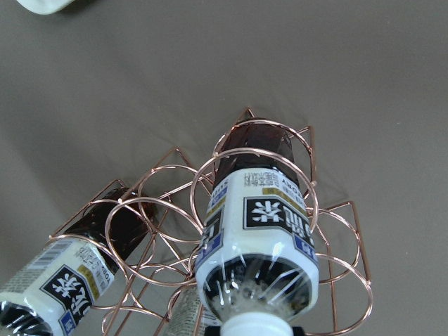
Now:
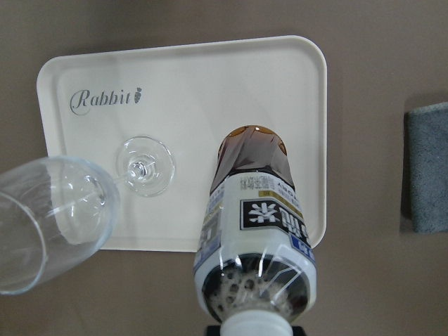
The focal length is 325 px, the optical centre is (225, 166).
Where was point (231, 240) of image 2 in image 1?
moved
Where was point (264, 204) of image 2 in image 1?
moved
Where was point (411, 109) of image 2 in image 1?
out of view
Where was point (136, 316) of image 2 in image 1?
[156, 89]
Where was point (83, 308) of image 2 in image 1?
[95, 108]
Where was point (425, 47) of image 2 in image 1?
out of view
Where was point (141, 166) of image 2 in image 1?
out of view
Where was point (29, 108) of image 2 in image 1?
out of view
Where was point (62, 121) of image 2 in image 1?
out of view
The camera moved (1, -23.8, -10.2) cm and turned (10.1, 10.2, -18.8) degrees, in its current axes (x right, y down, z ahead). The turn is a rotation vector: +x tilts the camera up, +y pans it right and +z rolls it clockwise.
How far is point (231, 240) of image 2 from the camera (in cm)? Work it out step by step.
Same point in image 1: it moved, so can't triangulate
Estimated depth ≈ 13.9 cm
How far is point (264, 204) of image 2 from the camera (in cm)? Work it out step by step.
Same point in image 1: it moved, so can't triangulate
Estimated depth ≈ 16.0 cm
